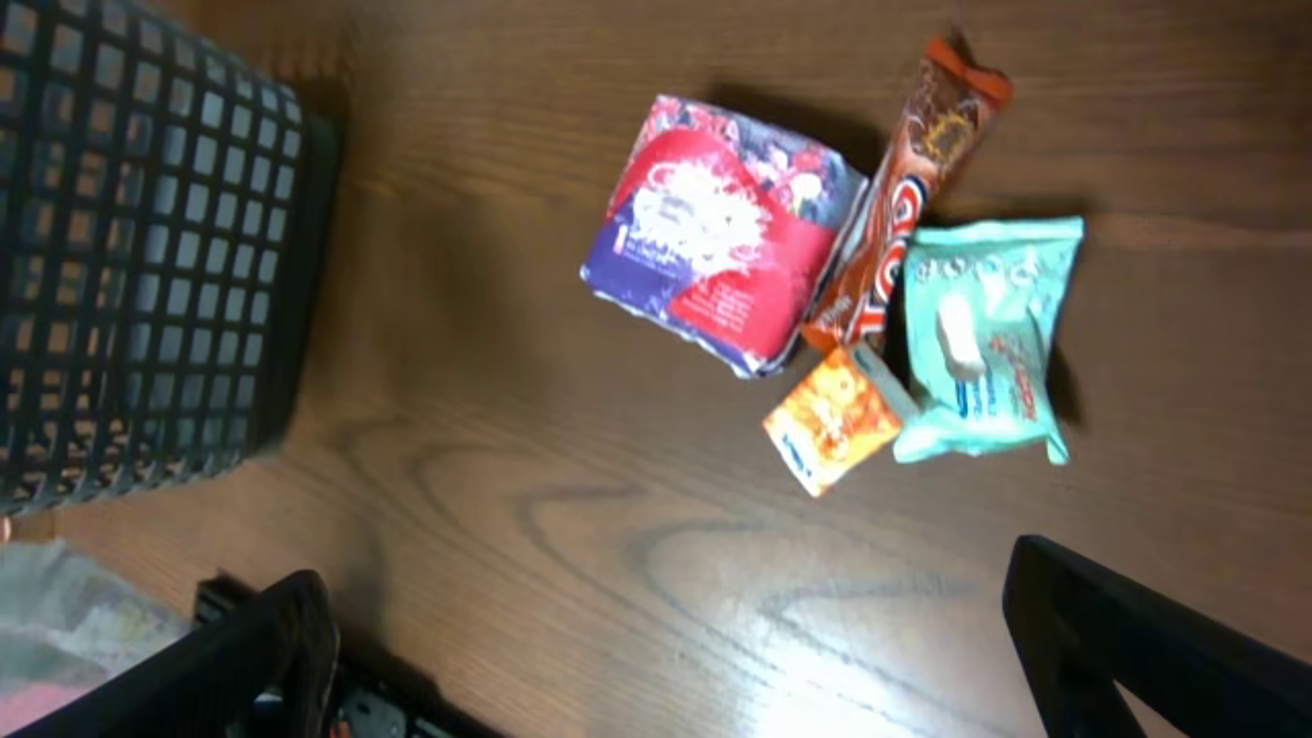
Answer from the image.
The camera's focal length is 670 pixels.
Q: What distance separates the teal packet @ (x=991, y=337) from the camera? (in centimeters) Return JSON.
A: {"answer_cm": 31.2}
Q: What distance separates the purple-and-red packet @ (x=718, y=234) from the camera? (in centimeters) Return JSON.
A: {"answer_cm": 35.4}
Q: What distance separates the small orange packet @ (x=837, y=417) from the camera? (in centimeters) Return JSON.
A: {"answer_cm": 33.3}
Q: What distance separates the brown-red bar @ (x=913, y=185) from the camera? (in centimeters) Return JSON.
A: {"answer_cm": 33.4}
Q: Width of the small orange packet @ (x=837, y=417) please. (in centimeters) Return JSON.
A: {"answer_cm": 5.0}
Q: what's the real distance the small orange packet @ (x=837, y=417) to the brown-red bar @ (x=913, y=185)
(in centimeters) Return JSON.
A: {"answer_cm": 12.3}
